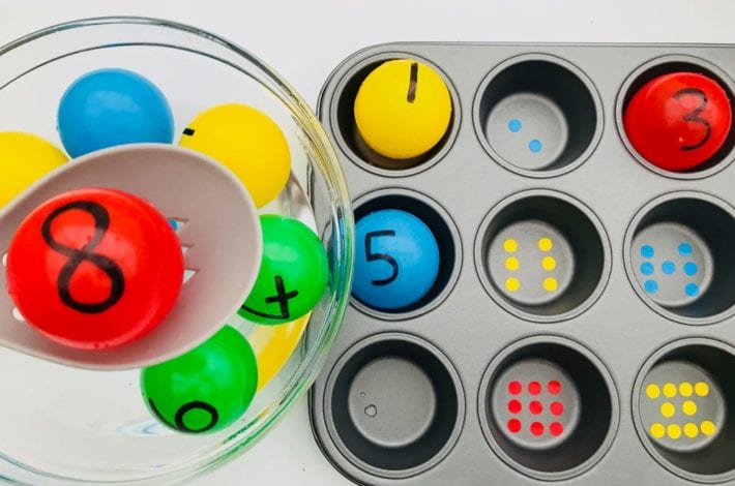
Q: Edge to edge, how wide is the empty muffin cup at 548,407?
Options: 69 mm | 324 mm | 149 mm
A: 69 mm
Q: is the green plastic ball at 203,385 thinner than 100 mm across
Options: No | Yes
A: Yes
Q: check: width of the muffin cup with blue dot at 537,115 < 33 mm?
Options: Yes | No
A: No
Q: The muffin cup with blue dot at 537,115 vs the green plastic ball at 203,385, which is nearer the lens?
Options: the green plastic ball | the muffin cup with blue dot
A: the green plastic ball
Q: need distance the green plastic ball at 203,385 to the empty muffin cup at 548,407
Options: 369 mm | 183 mm
A: 183 mm
Q: Can I get the width of the red plastic ball at 95,269?
Options: 10 mm | 18 mm | 32 mm | 57 mm
A: 57 mm
